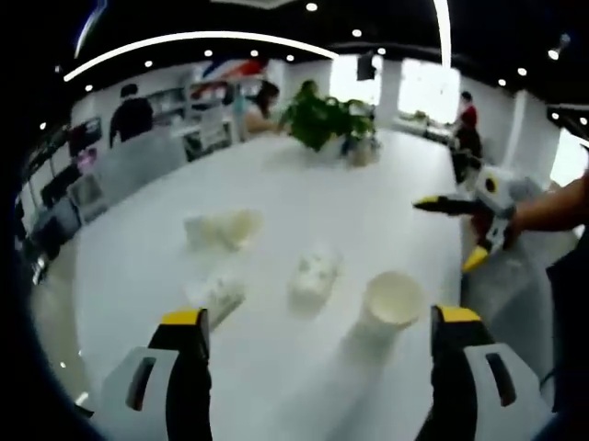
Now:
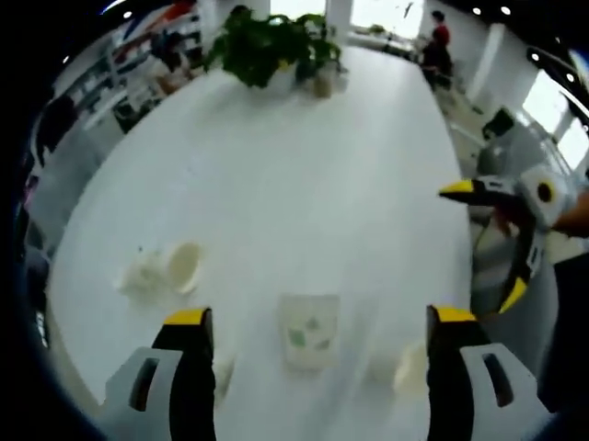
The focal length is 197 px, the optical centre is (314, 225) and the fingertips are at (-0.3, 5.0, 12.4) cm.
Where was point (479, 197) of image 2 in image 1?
[443, 204]
